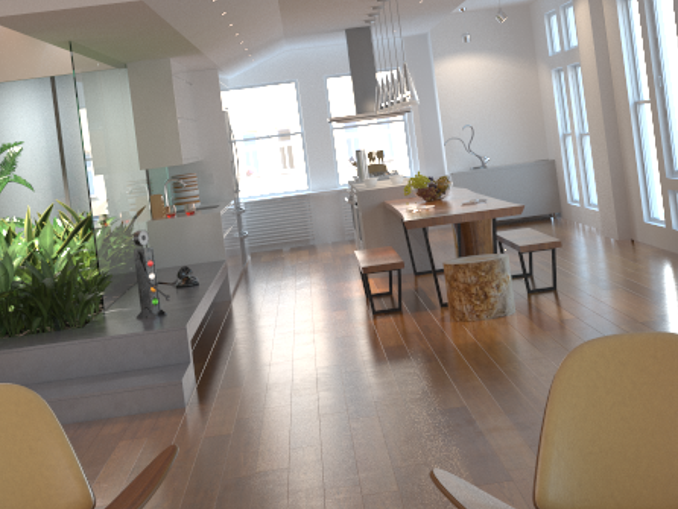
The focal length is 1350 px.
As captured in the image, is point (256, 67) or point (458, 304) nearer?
point (458, 304)

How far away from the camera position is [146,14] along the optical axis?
826 centimetres

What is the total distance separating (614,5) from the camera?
12448 millimetres

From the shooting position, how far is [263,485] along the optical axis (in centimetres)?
566

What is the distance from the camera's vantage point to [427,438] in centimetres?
607

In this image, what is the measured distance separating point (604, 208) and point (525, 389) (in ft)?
23.4

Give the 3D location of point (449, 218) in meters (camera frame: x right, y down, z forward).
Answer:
(0.80, -0.26, 9.76)

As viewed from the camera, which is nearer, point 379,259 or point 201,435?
point 201,435

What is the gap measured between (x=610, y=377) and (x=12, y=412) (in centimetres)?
190

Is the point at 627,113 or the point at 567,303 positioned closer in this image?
the point at 567,303

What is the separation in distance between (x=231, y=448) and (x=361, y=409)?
79cm

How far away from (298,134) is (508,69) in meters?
2.86

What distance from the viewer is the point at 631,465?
3.62m

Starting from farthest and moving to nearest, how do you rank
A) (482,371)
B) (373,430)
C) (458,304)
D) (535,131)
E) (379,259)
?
(535,131), (379,259), (458,304), (482,371), (373,430)

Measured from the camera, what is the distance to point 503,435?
5937 millimetres

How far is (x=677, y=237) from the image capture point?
1148 centimetres

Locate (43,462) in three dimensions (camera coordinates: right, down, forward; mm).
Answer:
(-917, 641, 4323)

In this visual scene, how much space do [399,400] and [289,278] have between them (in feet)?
22.2

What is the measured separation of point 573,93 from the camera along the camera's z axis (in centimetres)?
1509

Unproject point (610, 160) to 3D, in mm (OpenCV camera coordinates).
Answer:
(2665, -920, 13114)

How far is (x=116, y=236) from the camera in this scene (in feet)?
34.4

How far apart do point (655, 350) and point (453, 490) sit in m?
0.76

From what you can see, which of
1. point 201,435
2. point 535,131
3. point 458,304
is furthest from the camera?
point 535,131
